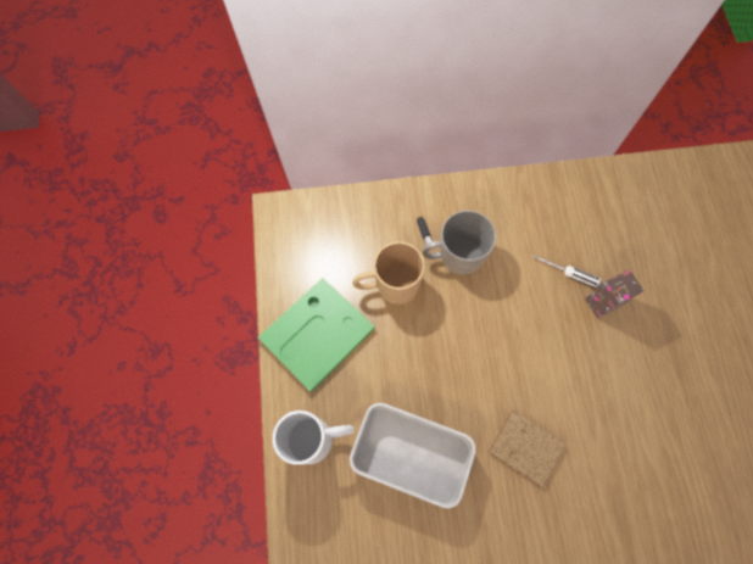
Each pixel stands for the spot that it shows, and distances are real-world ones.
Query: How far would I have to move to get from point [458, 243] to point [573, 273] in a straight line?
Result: 189 mm
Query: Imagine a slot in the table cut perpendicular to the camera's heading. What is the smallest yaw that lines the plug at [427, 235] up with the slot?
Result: 72 degrees
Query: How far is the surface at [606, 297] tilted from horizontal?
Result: 90 degrees
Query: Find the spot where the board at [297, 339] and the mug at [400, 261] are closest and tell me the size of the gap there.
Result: 26 mm
